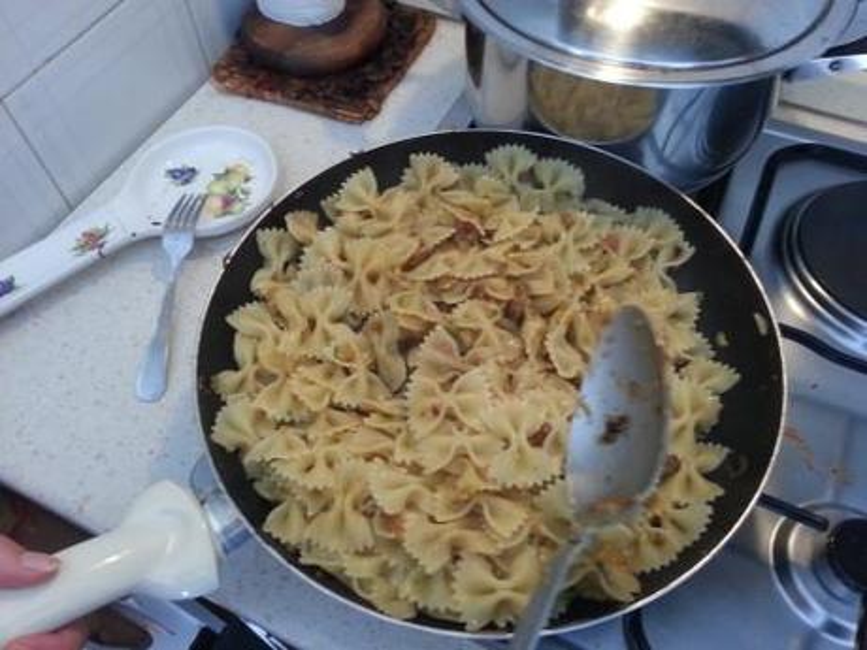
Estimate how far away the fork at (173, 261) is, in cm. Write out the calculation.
Edge pixels: (189, 193), (144, 402)
Physical span ≈ 19.2 cm
Span in pixels = √((189 - 144)² + (402 - 193)²) = 214 px
Focal length ≈ 750 px
Distance = focal length × physical span / span in pixels = 750 × 19.2 / 214 = 67.3 cm
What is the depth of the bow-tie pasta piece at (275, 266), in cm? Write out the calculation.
Edge pixels: (270, 228), (262, 296)
Physical span ≈ 5.6 cm
Span in pixels = √((270 - 262)² + (296 - 228)²) = 68 px
Distance = focal length × physical span / span in pixels = 750 × 5.6 / 68 = 61.8 cm
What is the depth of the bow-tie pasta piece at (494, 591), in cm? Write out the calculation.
Edge pixels: (454, 572), (541, 572)
Physical span ≈ 5.2 cm
Span in pixels = 541 - 454 = 87 px
Distance = focal length × physical span / span in pixels = 750 × 5.2 / 87 = 44.8 cm
